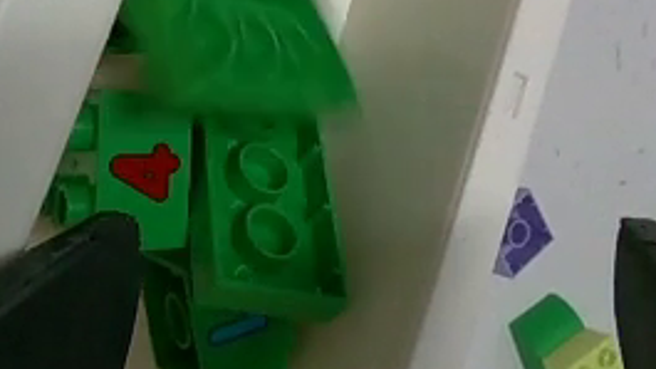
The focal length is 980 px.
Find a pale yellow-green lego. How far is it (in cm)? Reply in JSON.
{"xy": [582, 367], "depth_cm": 48.2}
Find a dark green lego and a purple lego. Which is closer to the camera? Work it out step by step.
Dark green lego: at (263, 224), depth: about 20.6 cm
Purple lego: at (528, 231), depth: about 47.4 cm
Depths: 20.6 < 47.4
Closer to the camera: dark green lego
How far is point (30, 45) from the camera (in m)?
0.127
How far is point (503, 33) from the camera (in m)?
0.203
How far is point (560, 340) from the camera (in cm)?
49.3
